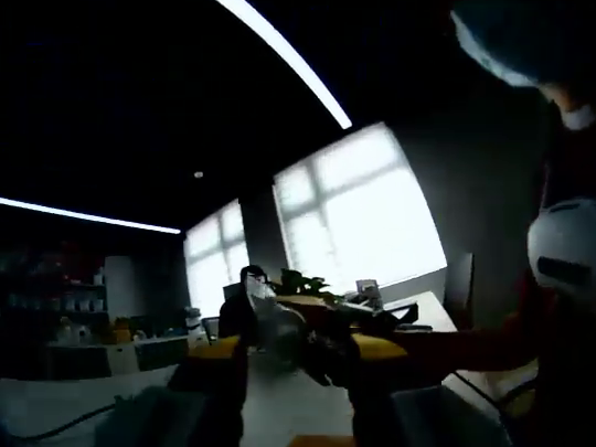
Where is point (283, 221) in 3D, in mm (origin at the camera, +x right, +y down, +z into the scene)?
(-206, -32, 3211)

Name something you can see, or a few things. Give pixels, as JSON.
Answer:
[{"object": "tube", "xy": [276, 326]}, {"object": "sleeve", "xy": [490, 344]}]

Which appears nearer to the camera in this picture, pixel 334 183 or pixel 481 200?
pixel 481 200

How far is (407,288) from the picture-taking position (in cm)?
219.7

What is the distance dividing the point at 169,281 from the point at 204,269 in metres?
1.704

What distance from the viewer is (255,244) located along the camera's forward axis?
3.390 meters

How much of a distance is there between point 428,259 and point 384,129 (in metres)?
1.654

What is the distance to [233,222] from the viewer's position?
12.278 feet

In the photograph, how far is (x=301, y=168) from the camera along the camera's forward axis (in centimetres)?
318.9

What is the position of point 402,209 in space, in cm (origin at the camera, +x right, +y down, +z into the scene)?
(115.0, -17.0, 237.4)

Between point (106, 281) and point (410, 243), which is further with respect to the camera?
point (106, 281)

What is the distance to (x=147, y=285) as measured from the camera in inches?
171.74

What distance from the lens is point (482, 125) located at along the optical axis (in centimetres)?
182.1

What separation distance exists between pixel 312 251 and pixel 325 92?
185.5 centimetres

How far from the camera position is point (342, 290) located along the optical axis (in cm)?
257.9

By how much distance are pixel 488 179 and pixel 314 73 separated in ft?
6.642

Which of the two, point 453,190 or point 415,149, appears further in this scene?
point 415,149

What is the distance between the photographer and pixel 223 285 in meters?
3.637
